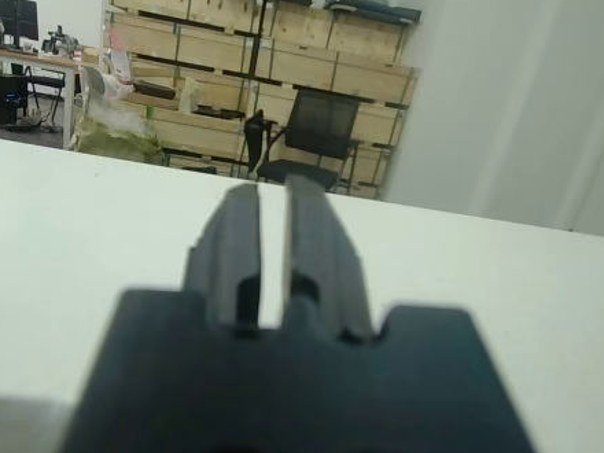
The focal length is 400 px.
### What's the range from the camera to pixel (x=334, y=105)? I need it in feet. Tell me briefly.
Roughly 8.5 ft from the viewpoint.

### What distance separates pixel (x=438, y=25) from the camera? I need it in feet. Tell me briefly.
Around 8.1 ft.

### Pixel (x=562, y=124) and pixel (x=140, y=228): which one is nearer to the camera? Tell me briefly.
Pixel (x=140, y=228), it seems.

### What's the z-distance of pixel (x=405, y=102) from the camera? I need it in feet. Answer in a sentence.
I'd estimate 9.1 ft.

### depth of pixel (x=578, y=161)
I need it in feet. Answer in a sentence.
I'd estimate 8.5 ft.

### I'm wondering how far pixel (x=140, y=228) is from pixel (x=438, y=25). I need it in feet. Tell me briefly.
Looks like 8.4 ft.

